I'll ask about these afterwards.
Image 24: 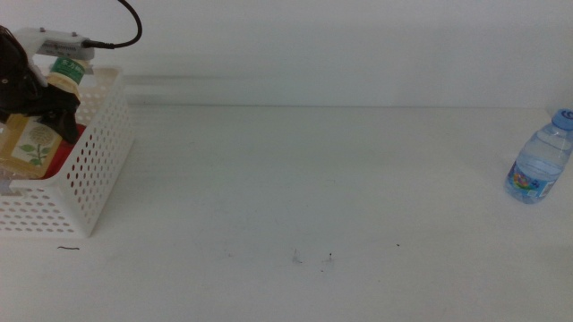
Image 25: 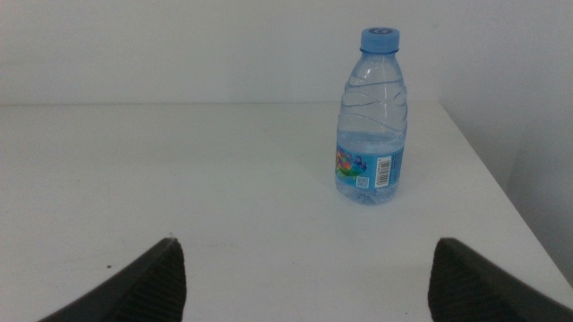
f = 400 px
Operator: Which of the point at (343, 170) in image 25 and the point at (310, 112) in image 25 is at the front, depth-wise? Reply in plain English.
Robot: The point at (343, 170) in image 25, I think.
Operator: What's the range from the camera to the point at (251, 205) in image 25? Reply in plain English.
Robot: I'd say 40.7 cm.
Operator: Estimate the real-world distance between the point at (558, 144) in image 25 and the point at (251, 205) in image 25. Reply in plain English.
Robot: Just about 42.9 cm.
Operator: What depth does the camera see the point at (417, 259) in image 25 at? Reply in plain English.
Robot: The point at (417, 259) in image 25 sits about 33.9 cm away.
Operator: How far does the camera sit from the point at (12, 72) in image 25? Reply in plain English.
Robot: Depth: 61.4 cm.
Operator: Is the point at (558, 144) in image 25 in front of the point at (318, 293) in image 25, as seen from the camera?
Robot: No
